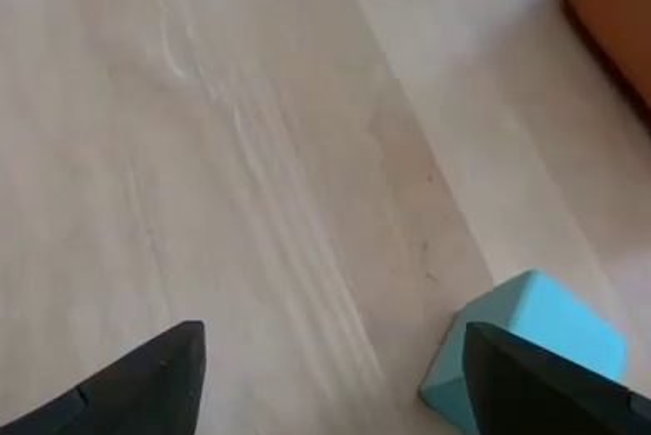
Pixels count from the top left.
fingertip plane to the cube at 563,325 ... 1.2 centimeters.
the cube at 563,325 lateral side ... Right.
